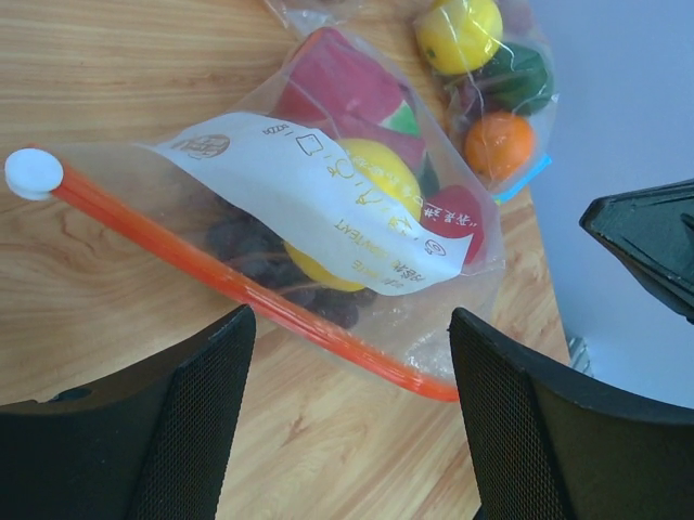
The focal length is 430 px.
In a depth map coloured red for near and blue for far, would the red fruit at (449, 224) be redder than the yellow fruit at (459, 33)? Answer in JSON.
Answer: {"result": "yes"}
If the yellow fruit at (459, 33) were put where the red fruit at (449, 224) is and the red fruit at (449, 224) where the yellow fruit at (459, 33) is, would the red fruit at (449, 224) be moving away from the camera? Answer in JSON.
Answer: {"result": "yes"}
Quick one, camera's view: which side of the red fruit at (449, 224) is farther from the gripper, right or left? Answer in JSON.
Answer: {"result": "right"}
